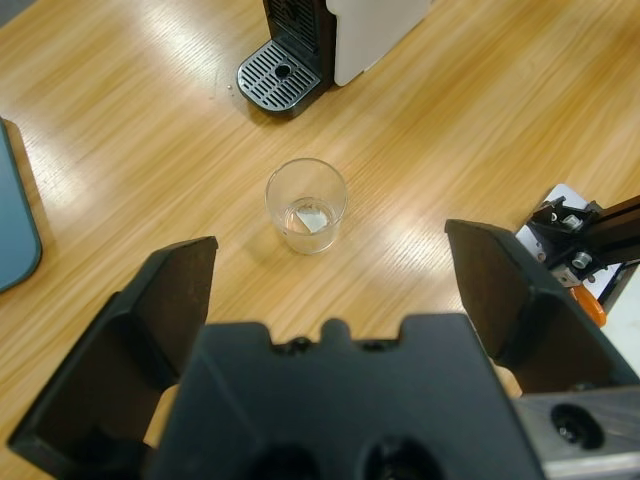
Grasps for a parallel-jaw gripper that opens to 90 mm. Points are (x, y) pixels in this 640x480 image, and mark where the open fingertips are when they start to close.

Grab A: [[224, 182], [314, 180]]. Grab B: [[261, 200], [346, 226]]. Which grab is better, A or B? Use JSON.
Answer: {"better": "B", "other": "finger_hits_object"}

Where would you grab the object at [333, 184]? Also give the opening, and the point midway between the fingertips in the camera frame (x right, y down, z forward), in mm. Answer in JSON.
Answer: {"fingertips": [[259, 210], [354, 203]], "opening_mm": 90, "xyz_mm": [-18, -50, 282]}

